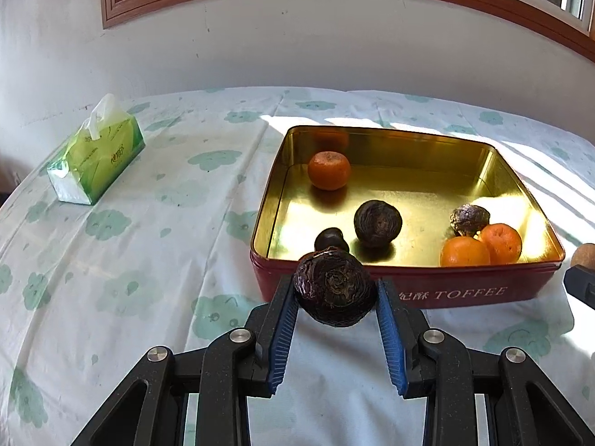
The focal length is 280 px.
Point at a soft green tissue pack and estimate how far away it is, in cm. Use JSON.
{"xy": [107, 140], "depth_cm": 26.5}
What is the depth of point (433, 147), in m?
0.295
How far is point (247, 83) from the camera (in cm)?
62.2
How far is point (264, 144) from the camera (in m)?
0.346
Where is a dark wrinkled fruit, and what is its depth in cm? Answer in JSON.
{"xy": [333, 286], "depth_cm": 10.6}
